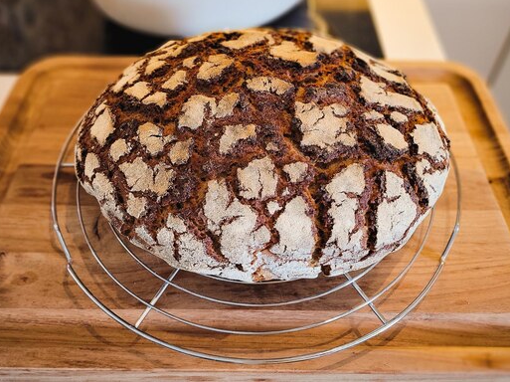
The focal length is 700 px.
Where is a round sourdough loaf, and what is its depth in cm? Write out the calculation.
Position in the image: (263, 154)
Endpoints: (76, 148), (448, 163)
Size in pixels = √((448 − 76)² + (163 − 148)²) = 372 px
Real size ≈ 25.0 cm
Distance = focal length × real size / size in pixels = 700 × 25.0 / 372 = 47.0 cm
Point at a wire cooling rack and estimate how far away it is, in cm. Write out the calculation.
Position in the image: (224, 290)
Endpoints: (69, 264), (418, 302)
Size in pixels = √((418 − 69)² + (302 − 264)²) = 351 px
Real size ≈ 24.9 cm
Distance = focal length × real size / size in pixels = 700 × 24.9 / 351 = 49.7 cm
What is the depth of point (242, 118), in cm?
47.4
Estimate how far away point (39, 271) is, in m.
0.506
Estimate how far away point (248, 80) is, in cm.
49.0
